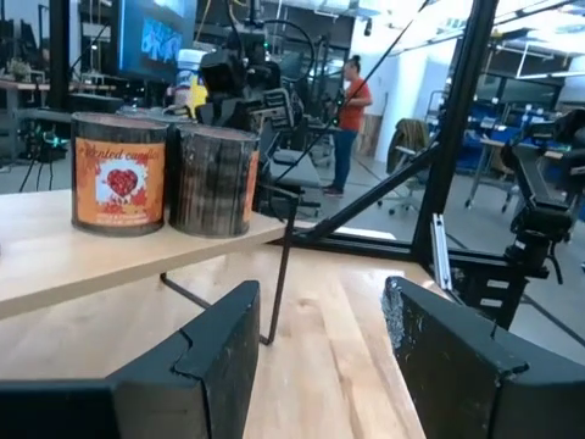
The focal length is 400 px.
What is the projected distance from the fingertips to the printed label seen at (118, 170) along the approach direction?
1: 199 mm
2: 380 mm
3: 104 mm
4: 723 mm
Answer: 1: 199 mm
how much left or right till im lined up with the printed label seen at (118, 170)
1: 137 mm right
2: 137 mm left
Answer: 2: 137 mm left
